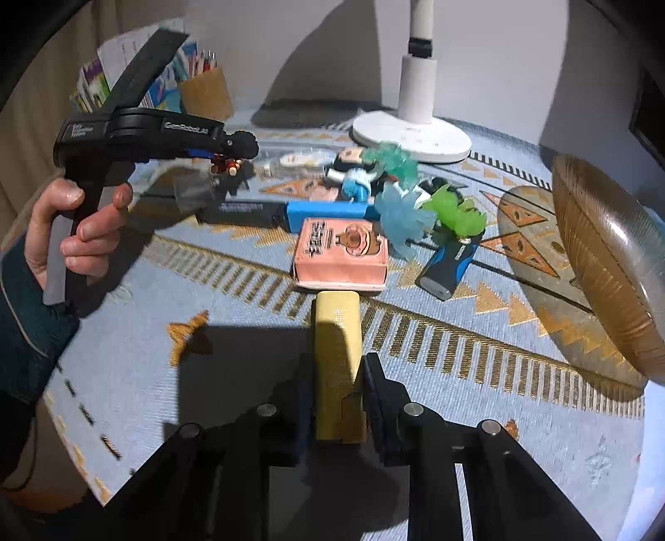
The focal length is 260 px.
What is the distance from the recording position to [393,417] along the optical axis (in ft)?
0.249

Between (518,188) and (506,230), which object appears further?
(518,188)

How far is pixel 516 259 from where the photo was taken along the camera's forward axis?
168 millimetres

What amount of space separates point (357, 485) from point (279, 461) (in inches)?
2.34

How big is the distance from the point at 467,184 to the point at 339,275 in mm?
186

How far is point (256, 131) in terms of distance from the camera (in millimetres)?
330

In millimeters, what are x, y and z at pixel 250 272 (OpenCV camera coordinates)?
(-59, -16, 171)

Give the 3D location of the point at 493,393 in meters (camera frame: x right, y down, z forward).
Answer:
(0.089, 0.055, 0.117)

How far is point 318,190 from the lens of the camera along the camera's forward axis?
202 mm

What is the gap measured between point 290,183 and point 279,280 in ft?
0.387

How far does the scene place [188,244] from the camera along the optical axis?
0.633ft

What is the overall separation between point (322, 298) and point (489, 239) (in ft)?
0.488

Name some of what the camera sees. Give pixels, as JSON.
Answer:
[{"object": "ribbed wooden bowl", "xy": [611, 266]}]

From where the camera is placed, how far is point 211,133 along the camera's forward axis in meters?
0.139

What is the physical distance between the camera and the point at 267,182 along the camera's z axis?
0.236m

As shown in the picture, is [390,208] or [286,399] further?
[390,208]

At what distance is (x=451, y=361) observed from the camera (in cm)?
13.0

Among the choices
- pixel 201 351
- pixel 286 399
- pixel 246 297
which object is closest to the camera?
pixel 286 399
